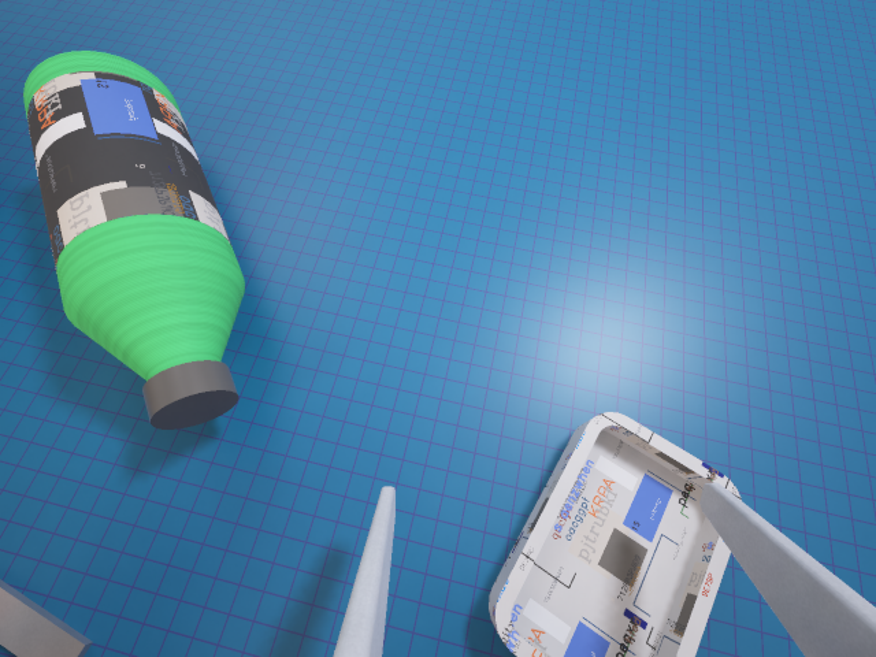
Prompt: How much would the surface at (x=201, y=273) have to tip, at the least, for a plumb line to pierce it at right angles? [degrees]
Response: 58

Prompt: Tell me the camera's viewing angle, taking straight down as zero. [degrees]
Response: 23

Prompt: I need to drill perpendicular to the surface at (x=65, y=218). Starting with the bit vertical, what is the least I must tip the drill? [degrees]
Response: 26

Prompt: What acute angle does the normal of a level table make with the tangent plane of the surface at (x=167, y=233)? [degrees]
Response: 56

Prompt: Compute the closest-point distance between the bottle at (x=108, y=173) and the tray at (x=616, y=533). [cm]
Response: 12.3

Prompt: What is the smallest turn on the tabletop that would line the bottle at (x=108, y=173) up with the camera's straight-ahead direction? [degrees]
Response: 29

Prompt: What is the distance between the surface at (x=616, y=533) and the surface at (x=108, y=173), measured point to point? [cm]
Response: 24.6

